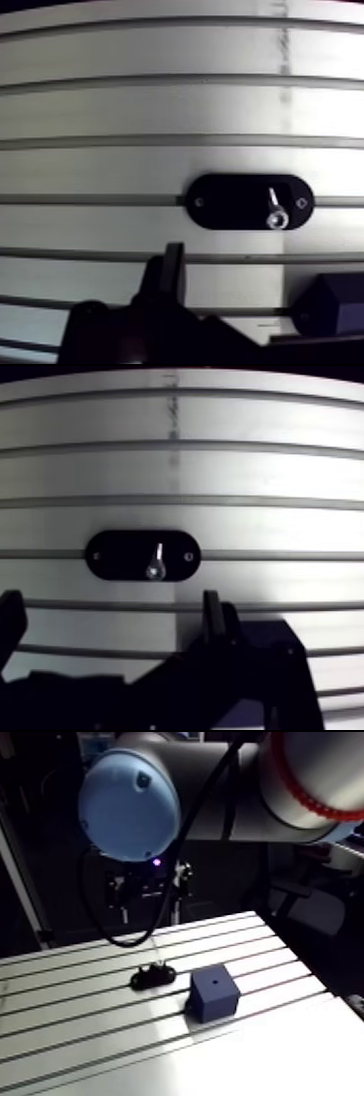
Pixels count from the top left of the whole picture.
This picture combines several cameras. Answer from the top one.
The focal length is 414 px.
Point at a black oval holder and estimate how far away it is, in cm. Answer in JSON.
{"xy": [228, 201], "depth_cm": 33.0}
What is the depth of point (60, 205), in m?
0.345
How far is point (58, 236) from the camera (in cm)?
34.9
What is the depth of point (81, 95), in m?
0.329
